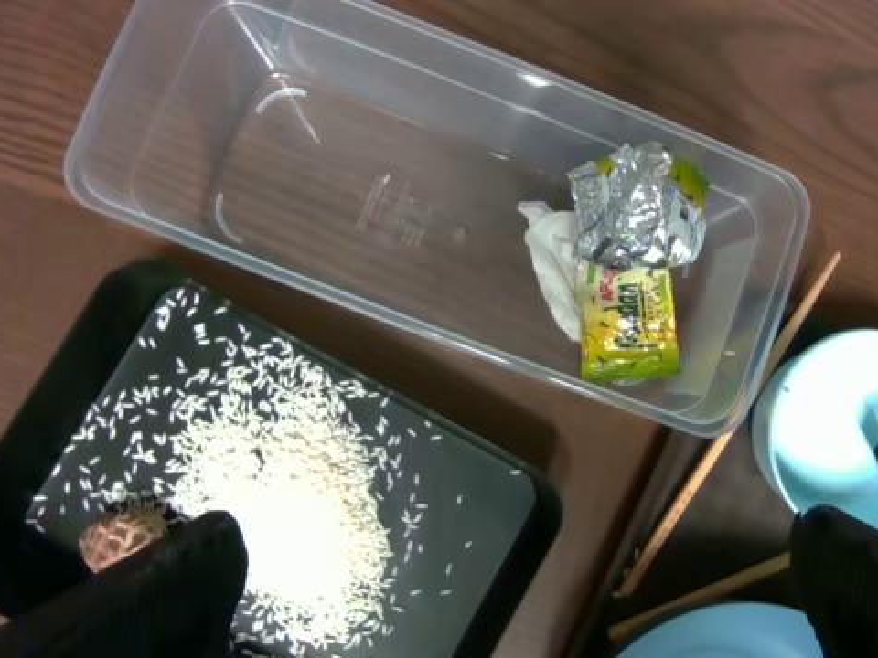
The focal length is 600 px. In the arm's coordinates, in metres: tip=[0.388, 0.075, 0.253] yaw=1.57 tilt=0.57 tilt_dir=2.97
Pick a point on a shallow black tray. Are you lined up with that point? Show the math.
Shallow black tray: at (10, 565)
Going straight down, the gripper lands at: (470, 432)
Error right in the picture ≈ -0.244 m
Error up in the picture ≈ -0.073 m
Picture right, in the arm's axes = (cos(yaw), sin(yaw)) = (cos(1.57), sin(1.57)) = (0.001, 1.000)
Picture up, in the arm's axes = (-sin(yaw), cos(yaw)) = (-1.000, 0.001)
Move = error right × picture right + error up × picture up = -0.244 × (0.001, 1.000) + (-0.073) × (-1.000, 0.001) = (0.073, -0.244) m
New position = tip + move = (0.388, 0.075) + (0.073, -0.244) = (0.461, -0.169) m
Length of the move = √(0.073² + (-0.244)²) = 0.255 m
Lined up (within 0.02 m)? 0.255 ≥ 0.02, so no
